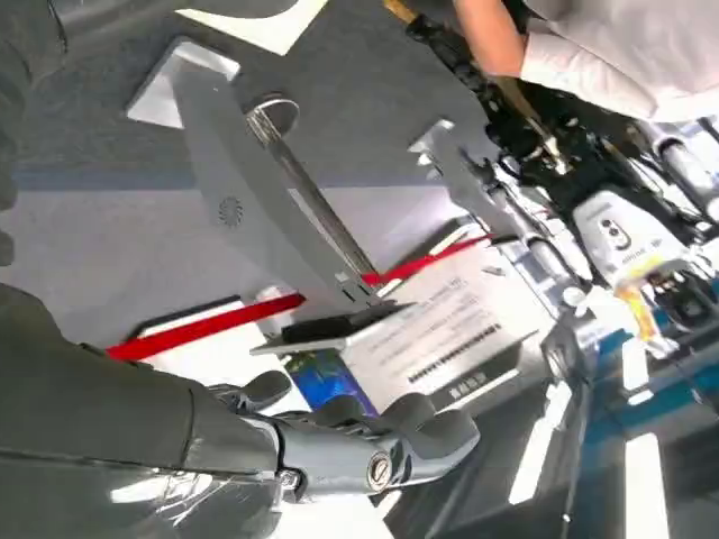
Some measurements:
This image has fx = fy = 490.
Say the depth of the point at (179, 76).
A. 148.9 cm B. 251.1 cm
A.
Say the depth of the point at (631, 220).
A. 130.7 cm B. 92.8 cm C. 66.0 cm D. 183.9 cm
D.
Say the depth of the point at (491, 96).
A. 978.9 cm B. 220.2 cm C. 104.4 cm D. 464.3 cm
B.
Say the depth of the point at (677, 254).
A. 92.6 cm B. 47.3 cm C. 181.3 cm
C.
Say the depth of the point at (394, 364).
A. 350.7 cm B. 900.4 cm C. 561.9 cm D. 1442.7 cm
B.
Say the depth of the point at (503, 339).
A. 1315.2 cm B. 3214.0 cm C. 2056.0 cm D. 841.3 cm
D.
